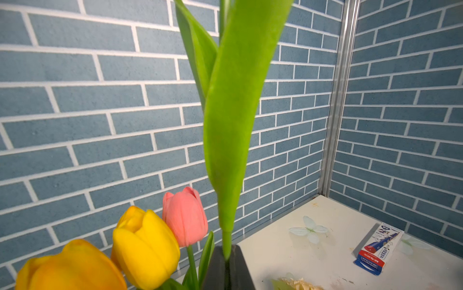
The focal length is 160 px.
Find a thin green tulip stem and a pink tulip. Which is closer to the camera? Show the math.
Thin green tulip stem: at (225, 234), depth ~ 7.8 cm
Pink tulip: at (184, 214), depth ~ 12.2 cm
Comparison: 7.8 < 12.2
Closer: thin green tulip stem
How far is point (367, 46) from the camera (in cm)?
50.3
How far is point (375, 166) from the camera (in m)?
0.552
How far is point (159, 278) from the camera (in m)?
0.095
